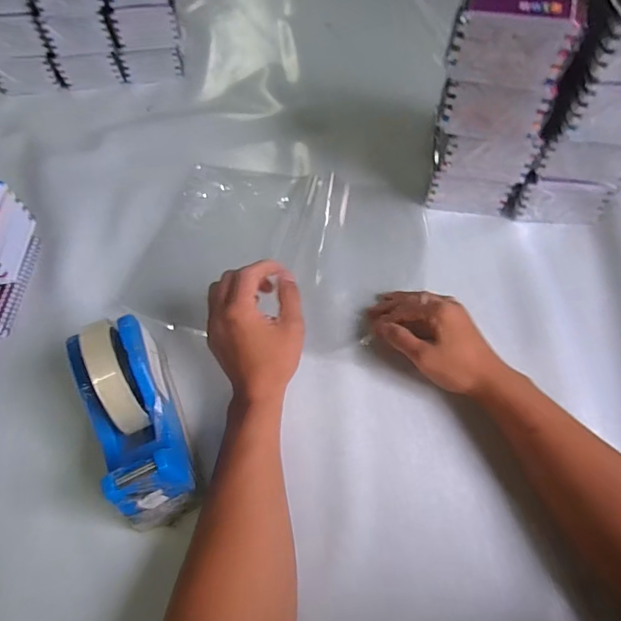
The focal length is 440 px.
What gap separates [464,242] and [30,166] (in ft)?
1.922

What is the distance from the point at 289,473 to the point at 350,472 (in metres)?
0.052

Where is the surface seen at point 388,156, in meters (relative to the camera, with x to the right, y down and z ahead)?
(0.108, -0.215, 0.616)

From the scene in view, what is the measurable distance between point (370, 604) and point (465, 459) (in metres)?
0.134

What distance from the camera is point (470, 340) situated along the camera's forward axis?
378mm

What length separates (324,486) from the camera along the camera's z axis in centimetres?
36.0

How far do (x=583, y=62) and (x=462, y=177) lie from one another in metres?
0.142

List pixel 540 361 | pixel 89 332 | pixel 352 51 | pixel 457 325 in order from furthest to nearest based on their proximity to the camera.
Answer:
pixel 352 51
pixel 540 361
pixel 457 325
pixel 89 332

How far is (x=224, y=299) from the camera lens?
365 millimetres

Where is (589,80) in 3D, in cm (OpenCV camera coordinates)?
(24.1, -20.0, 38.8)

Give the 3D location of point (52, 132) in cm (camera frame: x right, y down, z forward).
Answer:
(-39.4, -27.2, 65.4)

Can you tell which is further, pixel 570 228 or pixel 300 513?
pixel 570 228

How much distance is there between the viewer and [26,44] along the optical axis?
0.646m

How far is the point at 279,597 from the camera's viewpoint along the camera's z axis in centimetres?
29.2

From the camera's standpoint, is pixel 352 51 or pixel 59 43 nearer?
pixel 59 43

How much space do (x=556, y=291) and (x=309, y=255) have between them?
26.3 cm

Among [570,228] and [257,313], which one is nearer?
[257,313]

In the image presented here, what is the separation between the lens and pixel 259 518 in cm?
30.9

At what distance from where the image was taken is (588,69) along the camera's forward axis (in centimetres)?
38.4

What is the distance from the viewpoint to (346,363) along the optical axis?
16.85 inches

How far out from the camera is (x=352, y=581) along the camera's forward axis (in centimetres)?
32.8

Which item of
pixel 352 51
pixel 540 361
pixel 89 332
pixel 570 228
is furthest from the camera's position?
pixel 352 51

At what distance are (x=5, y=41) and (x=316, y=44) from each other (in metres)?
0.502
